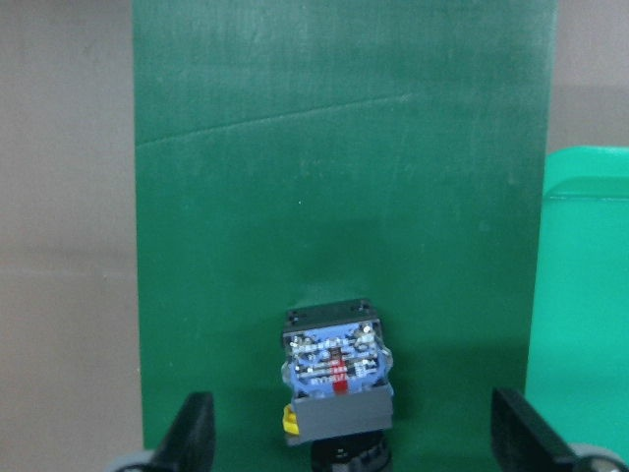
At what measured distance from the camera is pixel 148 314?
16.6 cm

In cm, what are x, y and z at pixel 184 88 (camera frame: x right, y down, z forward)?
(-4.7, -5.0, 15.7)

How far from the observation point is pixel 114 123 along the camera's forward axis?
0.230m

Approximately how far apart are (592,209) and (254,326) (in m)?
0.185

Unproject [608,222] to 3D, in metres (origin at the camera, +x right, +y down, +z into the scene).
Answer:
(0.151, -0.005, 0.237)

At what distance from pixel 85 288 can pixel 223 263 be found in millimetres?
118

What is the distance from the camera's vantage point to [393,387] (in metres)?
0.171

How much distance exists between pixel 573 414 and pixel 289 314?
0.186m

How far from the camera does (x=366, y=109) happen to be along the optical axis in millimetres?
159

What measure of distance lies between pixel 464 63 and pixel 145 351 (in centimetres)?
15.4

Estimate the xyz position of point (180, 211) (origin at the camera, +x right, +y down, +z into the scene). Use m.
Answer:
(-0.050, -0.008, 0.162)

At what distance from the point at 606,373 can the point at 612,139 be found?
0.412 feet

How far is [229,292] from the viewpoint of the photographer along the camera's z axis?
166mm

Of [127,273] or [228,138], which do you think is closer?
[228,138]

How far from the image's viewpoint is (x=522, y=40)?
0.156m

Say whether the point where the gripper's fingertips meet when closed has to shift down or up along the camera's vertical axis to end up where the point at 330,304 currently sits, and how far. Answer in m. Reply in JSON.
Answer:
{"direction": "up", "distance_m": 0.034}

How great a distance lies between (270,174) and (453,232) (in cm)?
6.9

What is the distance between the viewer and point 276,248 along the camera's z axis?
16.4cm

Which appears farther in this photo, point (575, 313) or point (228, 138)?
point (575, 313)

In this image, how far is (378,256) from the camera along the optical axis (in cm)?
16.5

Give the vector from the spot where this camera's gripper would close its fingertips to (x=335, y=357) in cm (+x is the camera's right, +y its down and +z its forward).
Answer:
(-0.6, -1.8, -0.8)

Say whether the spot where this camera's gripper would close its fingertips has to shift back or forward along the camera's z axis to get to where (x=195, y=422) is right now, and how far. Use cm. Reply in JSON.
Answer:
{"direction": "back", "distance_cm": 3.6}

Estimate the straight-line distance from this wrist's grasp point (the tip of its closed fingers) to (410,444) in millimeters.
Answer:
35

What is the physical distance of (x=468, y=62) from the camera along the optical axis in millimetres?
157

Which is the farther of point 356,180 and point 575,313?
point 575,313
